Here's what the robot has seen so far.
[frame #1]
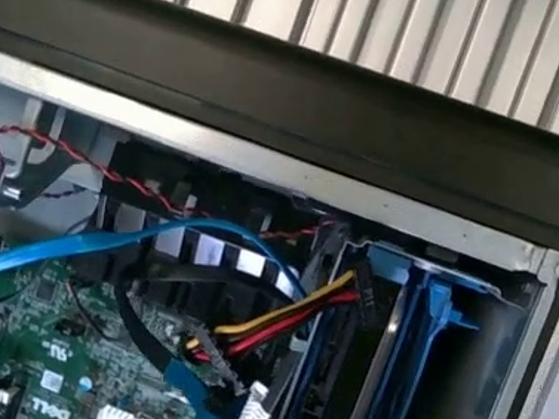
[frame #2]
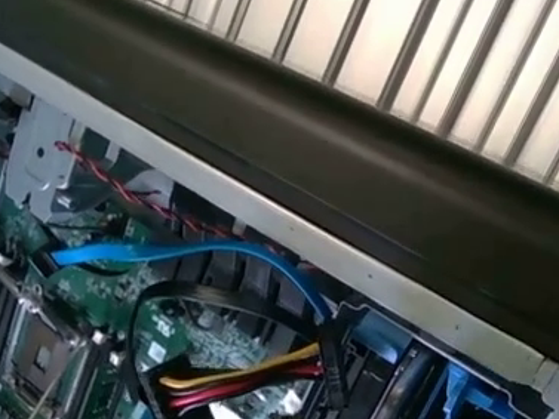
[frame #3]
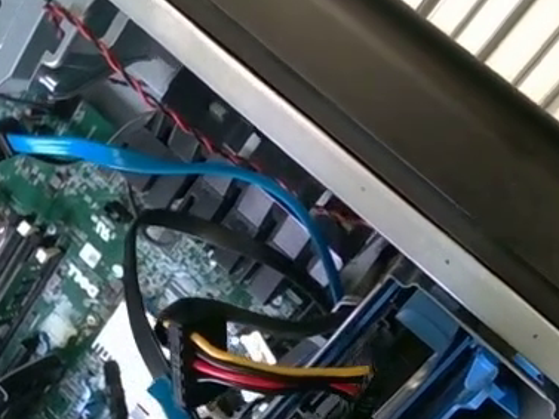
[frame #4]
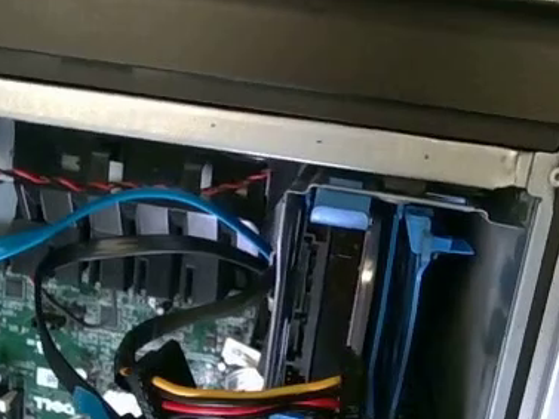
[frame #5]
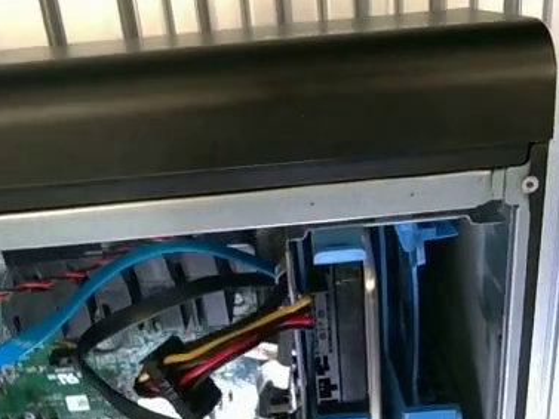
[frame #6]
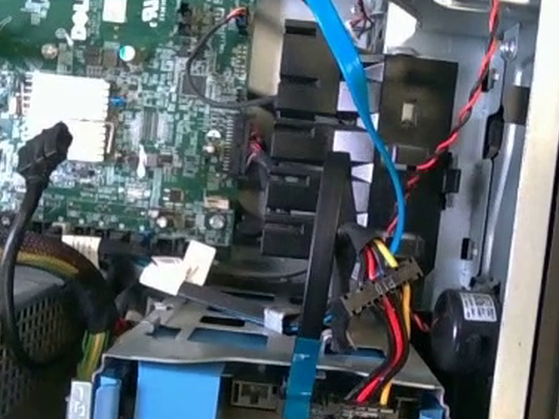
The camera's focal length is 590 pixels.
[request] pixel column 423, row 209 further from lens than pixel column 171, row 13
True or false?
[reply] false
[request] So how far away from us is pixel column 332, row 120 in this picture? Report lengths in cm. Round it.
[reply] 25 cm
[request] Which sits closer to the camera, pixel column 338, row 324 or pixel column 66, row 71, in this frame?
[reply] pixel column 338, row 324
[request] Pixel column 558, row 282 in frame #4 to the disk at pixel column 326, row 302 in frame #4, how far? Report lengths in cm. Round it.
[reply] 20 cm
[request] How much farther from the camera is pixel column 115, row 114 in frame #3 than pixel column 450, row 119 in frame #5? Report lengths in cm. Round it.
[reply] 20 cm
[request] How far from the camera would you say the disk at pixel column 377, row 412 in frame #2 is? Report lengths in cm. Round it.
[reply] 19 cm
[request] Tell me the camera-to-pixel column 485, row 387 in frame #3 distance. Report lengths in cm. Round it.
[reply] 17 cm
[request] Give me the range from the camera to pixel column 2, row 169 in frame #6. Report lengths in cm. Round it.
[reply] 32 cm
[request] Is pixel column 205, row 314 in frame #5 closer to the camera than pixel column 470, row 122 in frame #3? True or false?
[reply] false
